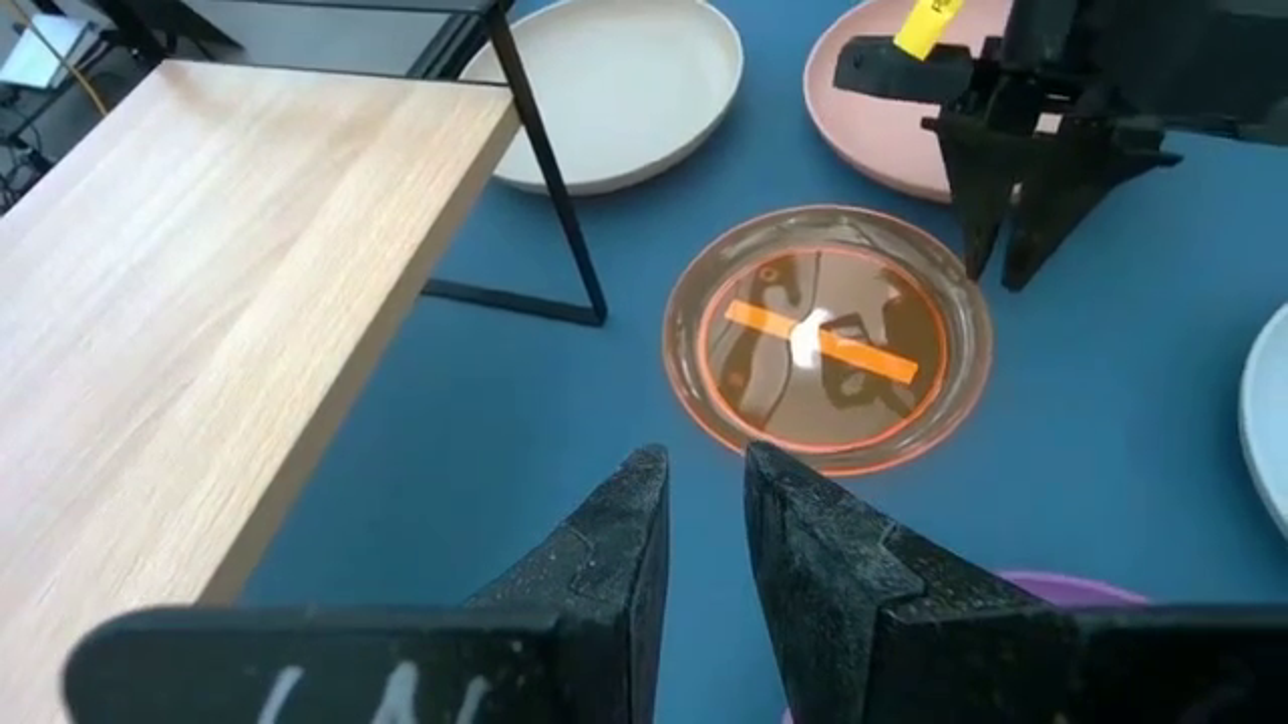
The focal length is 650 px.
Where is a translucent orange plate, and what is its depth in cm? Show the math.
Location: (830, 328)
Opposite edges: (672, 295), (985, 379)
Size in the image = √((985 - 672)² + (379 - 295)²) = 324 px
Actual size ≈ 16.0 cm
Distance = focal length · actual size / size in the image = 650 · 16.0 / 324 = 32.1 cm
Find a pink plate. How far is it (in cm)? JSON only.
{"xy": [870, 127], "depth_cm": 39.3}
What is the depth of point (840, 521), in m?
0.076
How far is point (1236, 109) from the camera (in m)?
0.207
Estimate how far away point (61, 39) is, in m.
2.477
